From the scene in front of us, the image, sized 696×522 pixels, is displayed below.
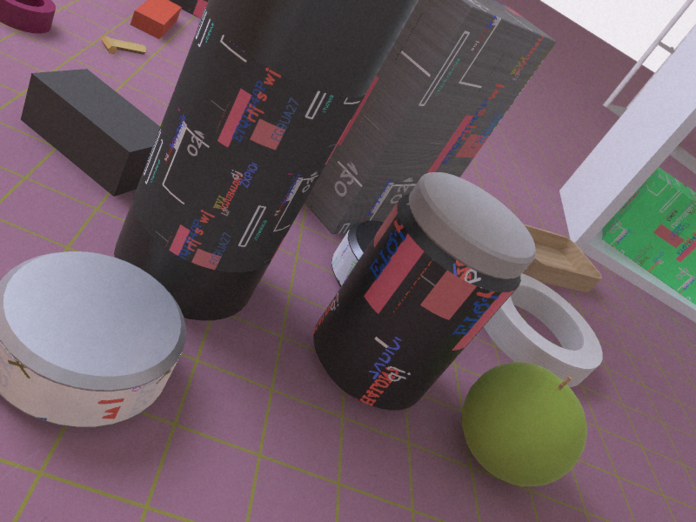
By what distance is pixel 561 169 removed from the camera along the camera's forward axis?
104.8 cm

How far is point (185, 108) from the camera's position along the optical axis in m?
0.296

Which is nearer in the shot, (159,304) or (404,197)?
(159,304)

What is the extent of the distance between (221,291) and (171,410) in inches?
2.90

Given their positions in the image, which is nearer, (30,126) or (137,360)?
(137,360)

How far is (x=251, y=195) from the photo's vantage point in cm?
30.6

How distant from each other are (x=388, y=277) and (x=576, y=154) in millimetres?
985

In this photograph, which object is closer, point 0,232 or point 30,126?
point 0,232

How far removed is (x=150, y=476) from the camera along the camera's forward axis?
270mm

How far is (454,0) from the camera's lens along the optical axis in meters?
0.409

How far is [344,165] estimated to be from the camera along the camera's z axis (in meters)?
0.487

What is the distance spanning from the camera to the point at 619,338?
632 mm

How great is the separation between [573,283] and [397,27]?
46.1 centimetres

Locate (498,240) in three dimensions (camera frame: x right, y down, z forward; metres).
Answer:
(0.079, -0.011, 0.319)

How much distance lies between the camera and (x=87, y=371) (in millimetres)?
253

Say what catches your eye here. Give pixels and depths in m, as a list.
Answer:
- box (428, 106): 0.455 m
- block (90, 126): 0.391 m

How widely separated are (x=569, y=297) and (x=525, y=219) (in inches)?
5.76

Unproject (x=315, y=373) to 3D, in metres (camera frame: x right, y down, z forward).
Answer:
(-0.020, 0.068, 0.371)
